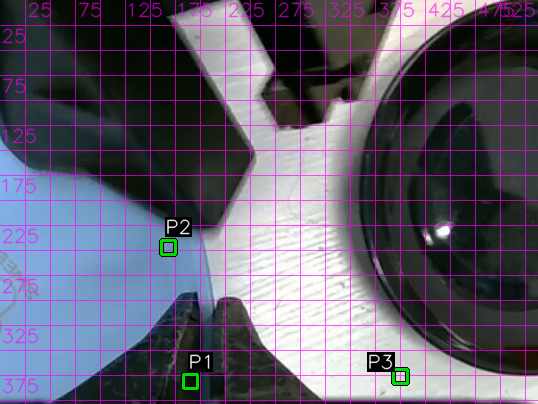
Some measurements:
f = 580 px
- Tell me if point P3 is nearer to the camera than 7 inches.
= no
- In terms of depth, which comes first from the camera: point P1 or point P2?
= point P1
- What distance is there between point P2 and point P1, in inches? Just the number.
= 2.3
